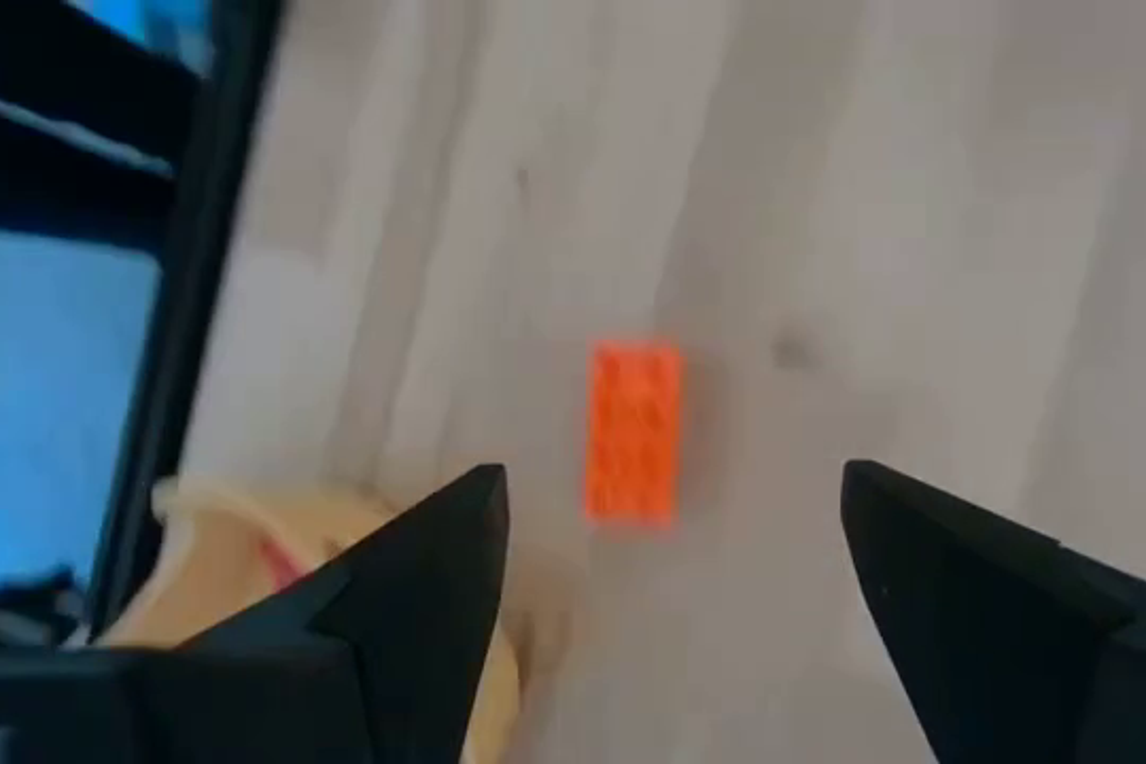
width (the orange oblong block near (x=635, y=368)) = 3 centimetres
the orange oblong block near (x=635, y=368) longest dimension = 6 centimetres
